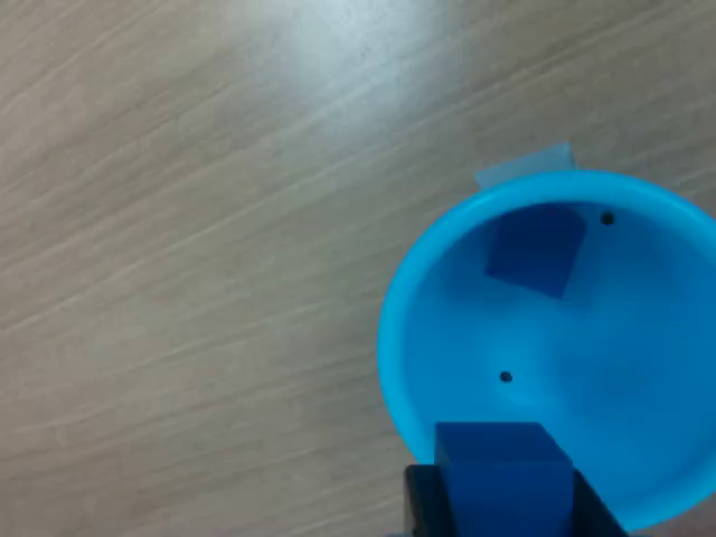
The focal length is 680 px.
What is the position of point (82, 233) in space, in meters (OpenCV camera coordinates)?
(-0.117, -0.016, 0.293)

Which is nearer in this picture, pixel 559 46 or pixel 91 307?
pixel 559 46

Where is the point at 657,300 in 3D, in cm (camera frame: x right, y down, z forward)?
(9.9, 1.0, 22.8)

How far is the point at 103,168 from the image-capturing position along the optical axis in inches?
11.16

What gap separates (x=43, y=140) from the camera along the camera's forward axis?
0.944 feet

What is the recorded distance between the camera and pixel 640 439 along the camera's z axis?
21.5 centimetres

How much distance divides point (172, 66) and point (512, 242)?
0.486ft

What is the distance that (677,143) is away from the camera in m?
0.23

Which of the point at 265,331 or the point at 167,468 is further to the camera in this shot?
the point at 167,468

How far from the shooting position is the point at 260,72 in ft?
0.85

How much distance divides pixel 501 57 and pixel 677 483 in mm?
145

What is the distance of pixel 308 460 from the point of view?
11.41 inches

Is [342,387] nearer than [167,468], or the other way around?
[342,387]

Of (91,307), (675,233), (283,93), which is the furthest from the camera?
(91,307)

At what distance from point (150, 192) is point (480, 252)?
136mm

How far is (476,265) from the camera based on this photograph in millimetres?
247

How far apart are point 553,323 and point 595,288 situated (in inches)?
0.77

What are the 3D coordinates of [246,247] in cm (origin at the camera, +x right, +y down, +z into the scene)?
(-4.4, -0.9, 27.6)

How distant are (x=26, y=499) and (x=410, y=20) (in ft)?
0.92

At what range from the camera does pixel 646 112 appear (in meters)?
0.23

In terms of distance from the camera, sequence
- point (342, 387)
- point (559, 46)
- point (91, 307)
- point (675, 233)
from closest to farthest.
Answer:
point (675, 233) → point (559, 46) → point (342, 387) → point (91, 307)

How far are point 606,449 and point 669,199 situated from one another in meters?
0.09

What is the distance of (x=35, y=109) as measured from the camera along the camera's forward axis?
285 millimetres
